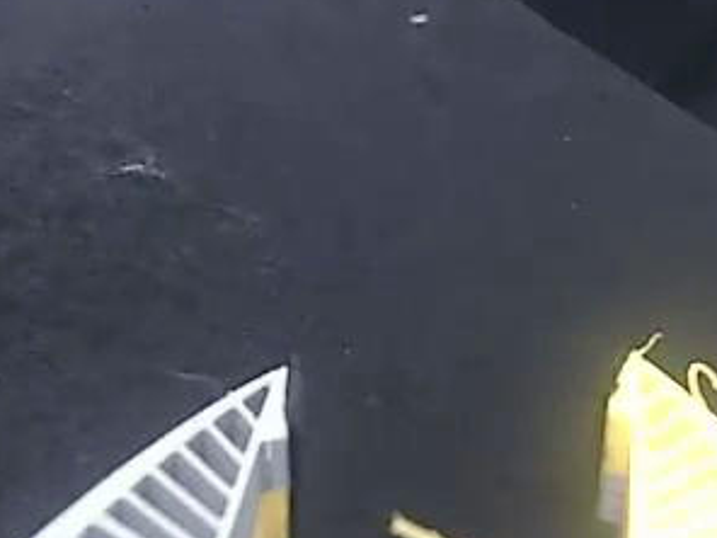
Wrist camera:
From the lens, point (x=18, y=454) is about 24.1 cm away.
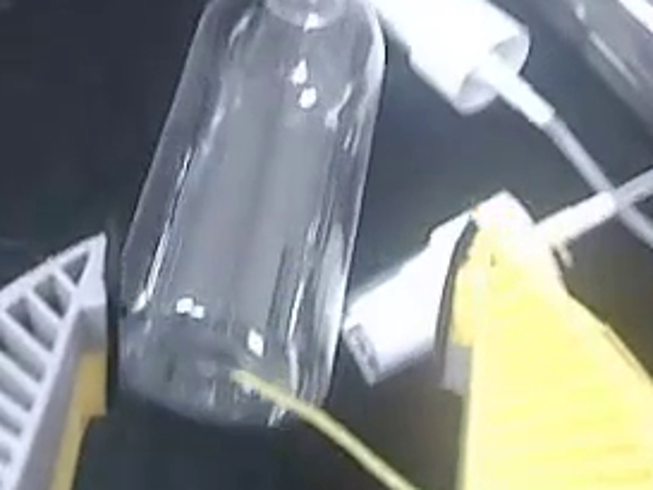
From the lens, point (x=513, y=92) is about 27.6 cm away.
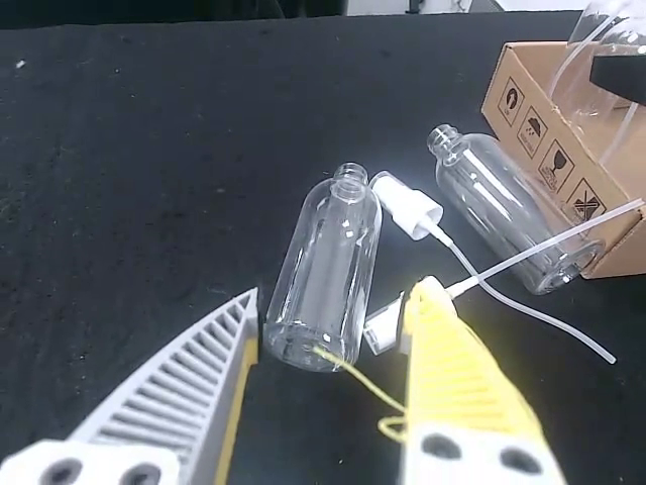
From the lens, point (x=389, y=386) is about 21.5 cm away.
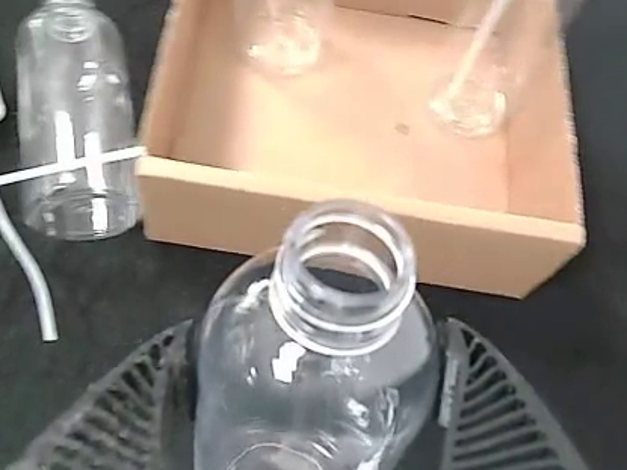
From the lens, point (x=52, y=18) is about 26.7 cm away.
